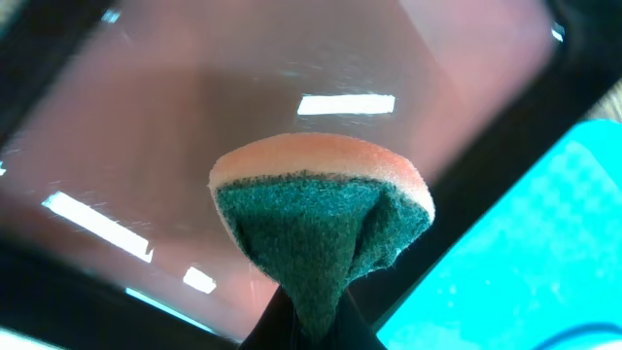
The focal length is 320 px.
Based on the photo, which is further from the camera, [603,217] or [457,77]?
[603,217]

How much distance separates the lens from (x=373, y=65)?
0.155m

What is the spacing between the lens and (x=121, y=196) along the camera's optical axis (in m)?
0.148

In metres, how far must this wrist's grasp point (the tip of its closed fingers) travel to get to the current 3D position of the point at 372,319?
0.088

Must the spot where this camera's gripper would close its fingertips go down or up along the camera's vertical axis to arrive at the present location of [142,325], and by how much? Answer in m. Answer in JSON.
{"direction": "down", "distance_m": 0.042}

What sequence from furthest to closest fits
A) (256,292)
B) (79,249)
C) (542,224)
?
(542,224) → (256,292) → (79,249)

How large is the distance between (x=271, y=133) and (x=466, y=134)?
110mm

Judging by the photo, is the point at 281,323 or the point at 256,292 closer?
the point at 281,323

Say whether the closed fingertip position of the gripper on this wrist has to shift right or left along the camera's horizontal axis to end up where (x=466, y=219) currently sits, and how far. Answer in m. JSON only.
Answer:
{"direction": "right", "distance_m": 0.079}

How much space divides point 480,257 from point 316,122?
152 mm

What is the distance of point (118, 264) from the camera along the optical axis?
15.9cm

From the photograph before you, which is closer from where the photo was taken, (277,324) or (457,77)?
(277,324)

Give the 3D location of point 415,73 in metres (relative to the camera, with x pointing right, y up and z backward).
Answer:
(0.052, 0.052, -0.161)

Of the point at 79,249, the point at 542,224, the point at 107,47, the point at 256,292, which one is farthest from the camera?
the point at 542,224

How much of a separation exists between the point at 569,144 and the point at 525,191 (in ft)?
0.127

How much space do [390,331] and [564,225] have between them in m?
0.145

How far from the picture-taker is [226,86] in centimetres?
14.3

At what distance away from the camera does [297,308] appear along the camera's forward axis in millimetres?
70

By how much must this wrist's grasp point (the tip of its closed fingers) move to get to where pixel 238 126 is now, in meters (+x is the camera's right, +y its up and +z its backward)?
(-0.034, 0.057, -0.055)

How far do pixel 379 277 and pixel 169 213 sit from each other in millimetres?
117

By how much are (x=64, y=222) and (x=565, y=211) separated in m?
0.301

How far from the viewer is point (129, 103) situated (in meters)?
0.136

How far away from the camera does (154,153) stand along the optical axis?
145mm

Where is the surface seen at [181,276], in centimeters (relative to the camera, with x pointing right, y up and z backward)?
(-7.1, -5.4, -17.0)

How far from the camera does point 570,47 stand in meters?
0.165

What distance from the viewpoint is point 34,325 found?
0.126 metres

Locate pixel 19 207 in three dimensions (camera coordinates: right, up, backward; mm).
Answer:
(-130, -14, -139)
